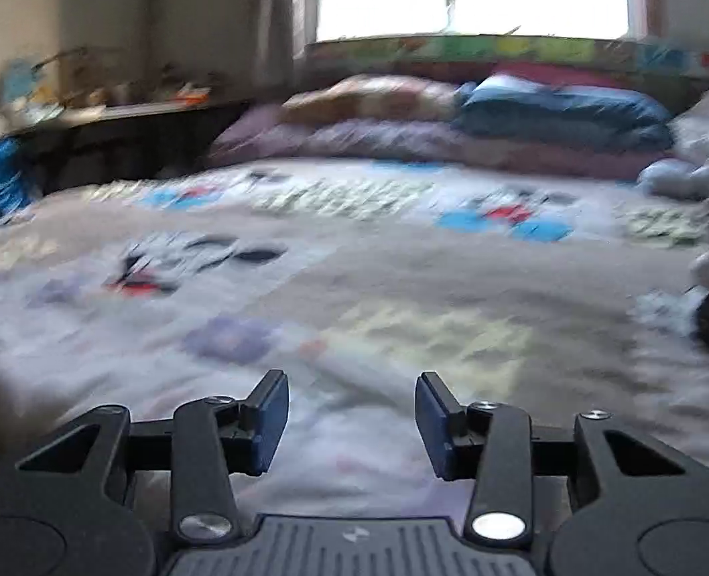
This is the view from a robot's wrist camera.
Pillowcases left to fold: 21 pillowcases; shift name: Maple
Query: Distance of the blanket at 424,274 from the lens? I need it in centimetres. Number only.
Result: 44
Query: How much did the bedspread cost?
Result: Can't tell from the photo.
Query: Looking at this photo, what's the depth of the surface at 517,357? I need it in centimetres. Number only.
Result: 30
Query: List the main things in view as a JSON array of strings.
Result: ["bed", "patterned bedspread", "folded bedding", "window", "curtain", "cluttered desk", "black gripper"]
Query: Tell me the distance between the camera and the surface at 506,87. I need it in centimetres. Number only.
Result: 115
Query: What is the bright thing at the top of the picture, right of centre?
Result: A window.
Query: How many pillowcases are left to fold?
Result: 21 pillowcases
